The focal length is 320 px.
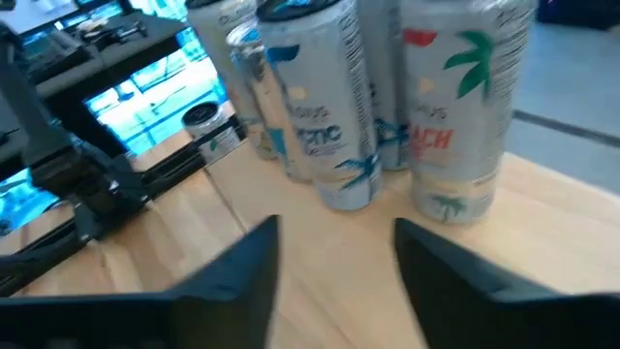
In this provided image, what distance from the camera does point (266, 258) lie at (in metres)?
0.084

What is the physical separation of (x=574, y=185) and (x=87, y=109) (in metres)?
1.001

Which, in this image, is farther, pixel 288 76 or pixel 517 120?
pixel 517 120

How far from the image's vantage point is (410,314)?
192 millimetres

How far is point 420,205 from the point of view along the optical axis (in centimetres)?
23.4

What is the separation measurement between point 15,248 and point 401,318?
0.720 meters

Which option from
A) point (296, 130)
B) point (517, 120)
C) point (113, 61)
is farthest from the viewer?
point (517, 120)

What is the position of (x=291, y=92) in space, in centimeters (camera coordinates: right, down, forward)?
(-1.5, -4.7, 18.2)

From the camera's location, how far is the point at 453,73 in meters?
0.153

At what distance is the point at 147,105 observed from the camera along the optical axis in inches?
114.32

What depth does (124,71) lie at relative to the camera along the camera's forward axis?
828 millimetres

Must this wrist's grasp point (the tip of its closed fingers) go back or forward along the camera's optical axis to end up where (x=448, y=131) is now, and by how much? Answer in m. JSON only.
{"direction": "forward", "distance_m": 0.066}

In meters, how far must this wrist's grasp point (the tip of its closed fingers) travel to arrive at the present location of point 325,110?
0.096

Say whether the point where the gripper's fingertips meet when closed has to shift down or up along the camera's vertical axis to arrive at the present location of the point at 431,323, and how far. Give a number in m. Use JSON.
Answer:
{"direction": "down", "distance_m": 0.021}

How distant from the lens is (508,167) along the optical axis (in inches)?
9.89

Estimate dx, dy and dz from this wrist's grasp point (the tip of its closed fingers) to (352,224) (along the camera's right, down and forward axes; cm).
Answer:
(1.8, 2.1, 14.0)

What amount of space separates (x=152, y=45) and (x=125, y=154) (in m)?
0.350

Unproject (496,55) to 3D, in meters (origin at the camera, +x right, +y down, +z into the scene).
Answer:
(0.085, -0.056, 0.146)

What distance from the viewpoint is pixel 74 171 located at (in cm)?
47.2

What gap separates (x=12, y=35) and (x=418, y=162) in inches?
27.42

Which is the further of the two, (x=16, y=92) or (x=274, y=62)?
(x=16, y=92)

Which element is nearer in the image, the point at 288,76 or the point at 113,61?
the point at 288,76

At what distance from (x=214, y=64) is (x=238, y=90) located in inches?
1.11

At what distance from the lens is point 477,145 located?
0.589 feet

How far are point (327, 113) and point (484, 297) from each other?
0.469 feet

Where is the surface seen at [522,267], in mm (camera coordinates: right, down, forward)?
(129, 58, 195)

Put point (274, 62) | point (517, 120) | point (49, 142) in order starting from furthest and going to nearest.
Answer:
point (517, 120) > point (49, 142) > point (274, 62)
